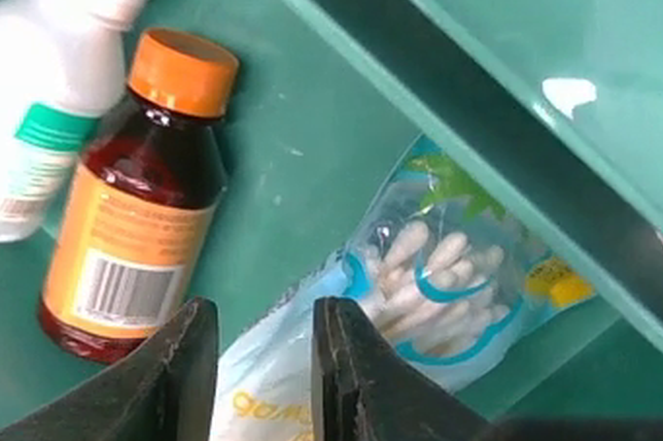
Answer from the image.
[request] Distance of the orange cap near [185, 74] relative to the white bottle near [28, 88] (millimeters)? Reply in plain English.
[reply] The estimated distance from the orange cap near [185, 74] to the white bottle near [28, 88] is 46 millimeters.
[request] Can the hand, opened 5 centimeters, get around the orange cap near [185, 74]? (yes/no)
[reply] Yes.
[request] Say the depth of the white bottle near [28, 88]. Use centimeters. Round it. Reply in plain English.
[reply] The white bottle near [28, 88] is at a depth of 21 centimeters.
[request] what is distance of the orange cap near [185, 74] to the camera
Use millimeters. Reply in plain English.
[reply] The z-distance from the camera to the orange cap near [185, 74] is 208 millimeters.
